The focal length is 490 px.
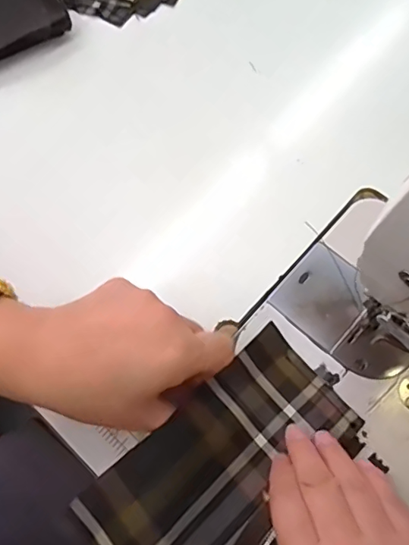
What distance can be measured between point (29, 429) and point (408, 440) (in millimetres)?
313

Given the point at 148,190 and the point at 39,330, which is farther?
the point at 148,190

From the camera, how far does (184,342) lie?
290mm

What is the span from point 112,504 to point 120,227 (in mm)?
361

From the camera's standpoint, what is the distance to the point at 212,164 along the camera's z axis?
587 mm

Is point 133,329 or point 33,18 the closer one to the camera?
point 133,329

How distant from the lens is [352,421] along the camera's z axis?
33.3 cm

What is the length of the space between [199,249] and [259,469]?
13.68 inches

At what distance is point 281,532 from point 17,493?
242 mm

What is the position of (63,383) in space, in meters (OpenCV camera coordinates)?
(-0.080, 0.063, 0.271)

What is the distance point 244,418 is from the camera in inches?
12.94

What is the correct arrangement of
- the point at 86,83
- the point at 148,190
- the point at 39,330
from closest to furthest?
the point at 39,330 < the point at 86,83 < the point at 148,190

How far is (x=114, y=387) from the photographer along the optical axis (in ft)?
0.912

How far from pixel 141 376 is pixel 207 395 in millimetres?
59

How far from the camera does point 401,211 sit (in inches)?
7.25

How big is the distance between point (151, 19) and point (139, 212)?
0.220 m

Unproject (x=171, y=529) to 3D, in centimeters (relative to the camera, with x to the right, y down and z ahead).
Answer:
(-2.1, 15.3, 29.8)

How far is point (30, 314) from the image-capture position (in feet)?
0.923

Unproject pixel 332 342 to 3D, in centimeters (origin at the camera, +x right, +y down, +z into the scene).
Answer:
(8.9, 4.9, 35.3)

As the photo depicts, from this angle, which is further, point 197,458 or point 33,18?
point 33,18

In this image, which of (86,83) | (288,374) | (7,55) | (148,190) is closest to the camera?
(288,374)

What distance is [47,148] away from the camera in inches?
19.48

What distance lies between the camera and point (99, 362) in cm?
27.4
